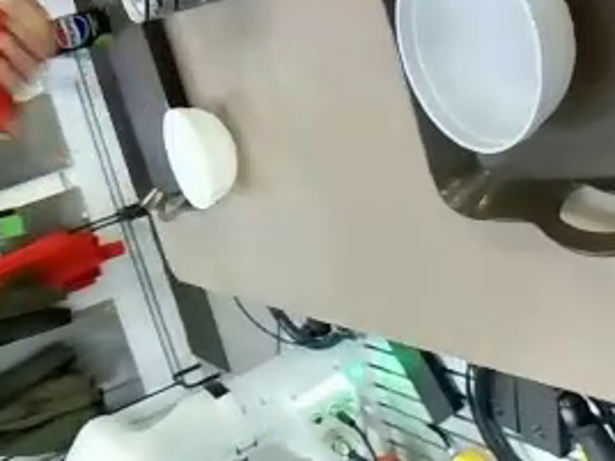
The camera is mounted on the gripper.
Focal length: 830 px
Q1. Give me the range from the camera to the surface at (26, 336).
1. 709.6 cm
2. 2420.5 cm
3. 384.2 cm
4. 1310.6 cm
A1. 3

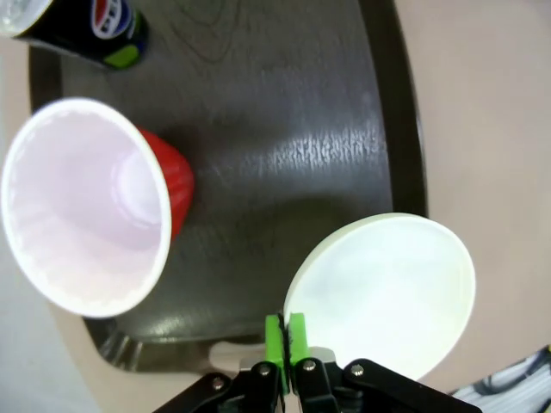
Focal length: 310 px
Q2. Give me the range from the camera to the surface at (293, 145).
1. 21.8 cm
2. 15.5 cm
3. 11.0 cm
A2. 1

